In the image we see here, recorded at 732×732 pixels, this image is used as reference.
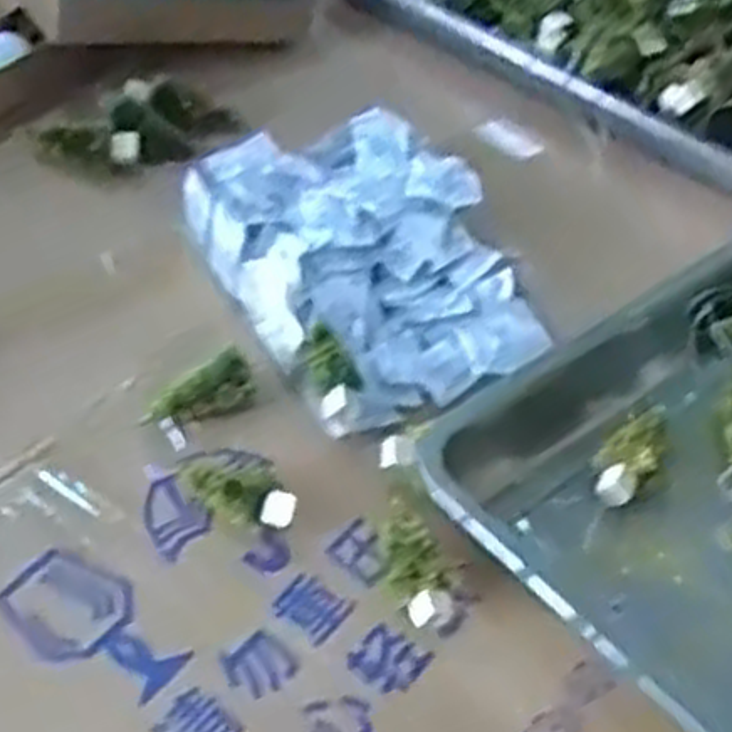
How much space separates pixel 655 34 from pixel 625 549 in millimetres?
400

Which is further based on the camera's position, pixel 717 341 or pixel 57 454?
pixel 717 341

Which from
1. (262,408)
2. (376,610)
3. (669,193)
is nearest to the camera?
(376,610)

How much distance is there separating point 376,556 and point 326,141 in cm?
30.2

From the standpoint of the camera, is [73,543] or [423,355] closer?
[73,543]

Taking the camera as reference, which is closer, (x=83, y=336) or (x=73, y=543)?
(x=73, y=543)

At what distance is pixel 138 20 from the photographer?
0.912m

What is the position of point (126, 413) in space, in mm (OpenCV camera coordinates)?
(-137, 27, 729)

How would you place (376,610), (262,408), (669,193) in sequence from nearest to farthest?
(376,610) < (262,408) < (669,193)

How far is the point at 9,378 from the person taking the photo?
0.763 meters

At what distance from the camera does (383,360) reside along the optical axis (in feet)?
2.530

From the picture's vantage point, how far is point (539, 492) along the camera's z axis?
0.732 meters

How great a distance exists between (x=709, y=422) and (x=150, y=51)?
46.4 cm

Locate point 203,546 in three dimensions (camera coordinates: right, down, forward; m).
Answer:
(-0.086, 0.096, 0.674)

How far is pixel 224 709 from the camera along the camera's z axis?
0.611m

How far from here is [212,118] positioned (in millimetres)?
921

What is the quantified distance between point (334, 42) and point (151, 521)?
1.450ft

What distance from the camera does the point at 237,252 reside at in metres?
0.794

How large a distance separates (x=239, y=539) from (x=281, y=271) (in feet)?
0.590

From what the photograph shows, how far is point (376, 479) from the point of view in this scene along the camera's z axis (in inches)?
27.79

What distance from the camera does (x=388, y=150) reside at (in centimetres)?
84.3

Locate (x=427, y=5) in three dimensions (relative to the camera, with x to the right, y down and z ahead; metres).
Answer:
(0.045, -0.264, 0.969)

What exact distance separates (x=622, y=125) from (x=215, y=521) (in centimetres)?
43.7
